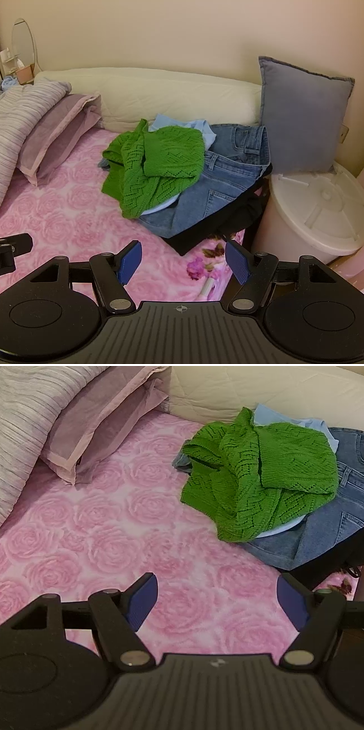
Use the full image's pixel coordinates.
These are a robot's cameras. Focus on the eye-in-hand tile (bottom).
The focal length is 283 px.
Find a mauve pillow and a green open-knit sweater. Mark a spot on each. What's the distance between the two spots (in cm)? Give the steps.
Mauve pillow: pixel (103, 413), depth ≈ 68.4 cm
Green open-knit sweater: pixel (260, 477), depth ≈ 55.4 cm
Gap across the image ≈ 44.0 cm
Depth gap = 68.4 − 55.4 = 13.0 cm
Total distance = √(gap across the image² + depth gap²) = √(44.0² + 13.0²) = 45.9 cm
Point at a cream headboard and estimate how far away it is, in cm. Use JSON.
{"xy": [260, 379], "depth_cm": 72.5}
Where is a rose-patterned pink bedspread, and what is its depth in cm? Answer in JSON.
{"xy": [80, 533], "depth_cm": 60.2}
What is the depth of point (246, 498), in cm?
51.8
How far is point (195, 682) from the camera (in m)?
0.05
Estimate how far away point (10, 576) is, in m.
0.51
